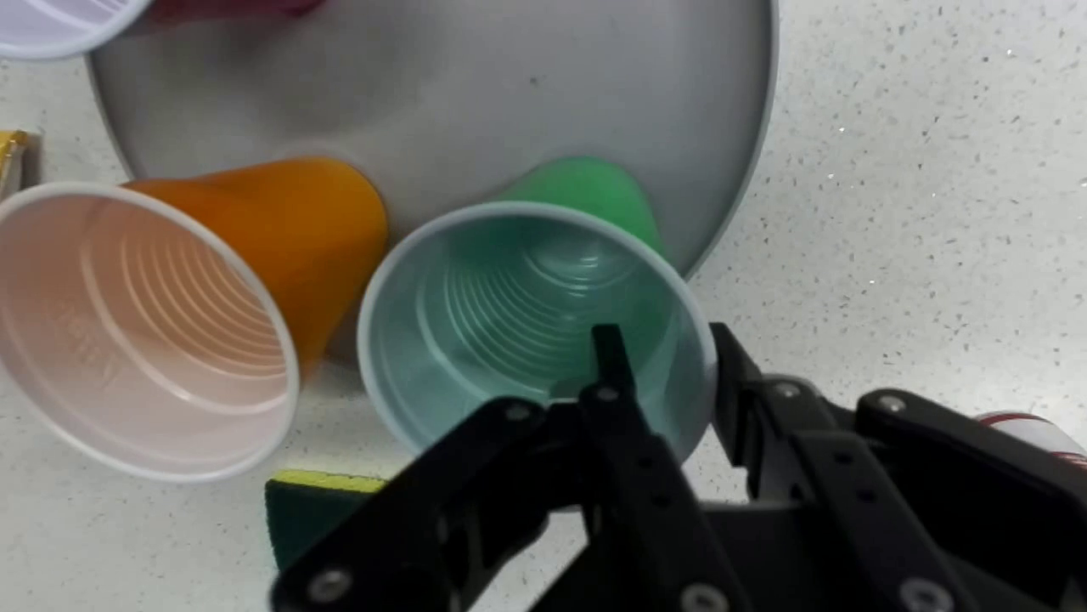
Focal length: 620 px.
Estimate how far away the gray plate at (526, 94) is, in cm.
25.7
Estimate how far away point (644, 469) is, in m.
0.096
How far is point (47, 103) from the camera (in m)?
0.271
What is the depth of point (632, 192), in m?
0.240
